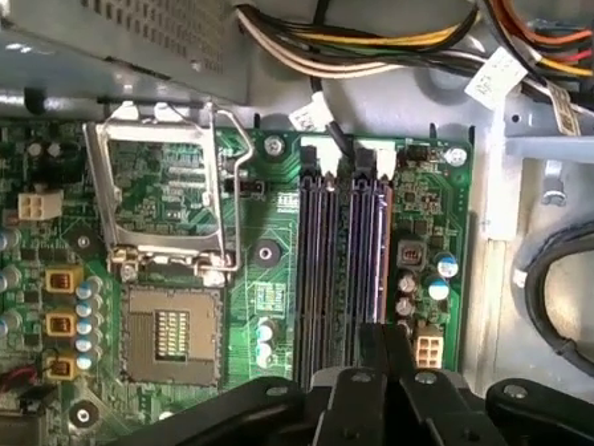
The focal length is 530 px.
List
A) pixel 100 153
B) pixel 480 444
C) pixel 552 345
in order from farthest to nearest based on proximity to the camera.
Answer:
pixel 552 345
pixel 100 153
pixel 480 444

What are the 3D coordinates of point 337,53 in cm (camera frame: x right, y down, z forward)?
(1.6, -6.5, 19.9)

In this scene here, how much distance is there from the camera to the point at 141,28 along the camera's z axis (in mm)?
108

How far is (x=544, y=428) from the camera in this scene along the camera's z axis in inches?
3.86

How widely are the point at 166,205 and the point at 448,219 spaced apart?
0.114 meters

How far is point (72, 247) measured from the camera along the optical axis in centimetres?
22.4

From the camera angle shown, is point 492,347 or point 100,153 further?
point 492,347

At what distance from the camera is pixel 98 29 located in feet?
0.296

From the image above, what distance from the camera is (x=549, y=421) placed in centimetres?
9.7

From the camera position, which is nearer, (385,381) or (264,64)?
(385,381)

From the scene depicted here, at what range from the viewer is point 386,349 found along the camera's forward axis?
0.142 meters

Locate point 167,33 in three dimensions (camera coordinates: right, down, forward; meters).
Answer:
(-0.030, -0.045, 0.124)

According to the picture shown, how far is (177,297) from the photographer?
0.220 metres

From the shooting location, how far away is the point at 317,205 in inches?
8.06

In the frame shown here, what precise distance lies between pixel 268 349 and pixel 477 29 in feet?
0.505

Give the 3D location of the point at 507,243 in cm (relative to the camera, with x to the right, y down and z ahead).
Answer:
(9.1, 0.9, 21.9)

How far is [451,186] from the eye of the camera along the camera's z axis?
0.204 m

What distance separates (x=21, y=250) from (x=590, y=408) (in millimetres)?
214

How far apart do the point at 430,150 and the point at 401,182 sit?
17mm

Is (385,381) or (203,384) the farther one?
(203,384)

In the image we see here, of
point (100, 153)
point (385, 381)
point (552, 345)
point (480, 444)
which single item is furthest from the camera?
point (552, 345)

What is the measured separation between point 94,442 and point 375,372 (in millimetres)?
165

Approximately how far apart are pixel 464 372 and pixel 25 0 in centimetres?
21.1
